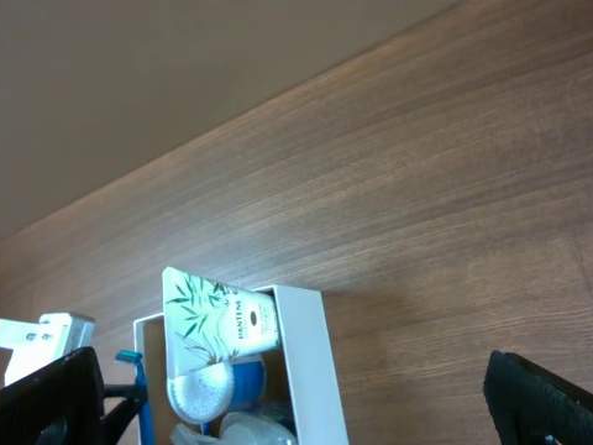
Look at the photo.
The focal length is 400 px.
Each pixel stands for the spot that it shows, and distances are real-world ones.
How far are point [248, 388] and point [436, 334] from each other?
That's roughly 198mm.
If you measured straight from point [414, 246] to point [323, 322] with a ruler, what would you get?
Somewhere around 128mm.
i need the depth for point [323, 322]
Maybe 441mm.
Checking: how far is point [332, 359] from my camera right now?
Its depth is about 435mm.
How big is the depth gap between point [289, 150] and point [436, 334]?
Looks like 128mm.
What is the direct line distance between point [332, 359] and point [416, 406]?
I get 96mm.
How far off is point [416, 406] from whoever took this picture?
Approximately 387mm.
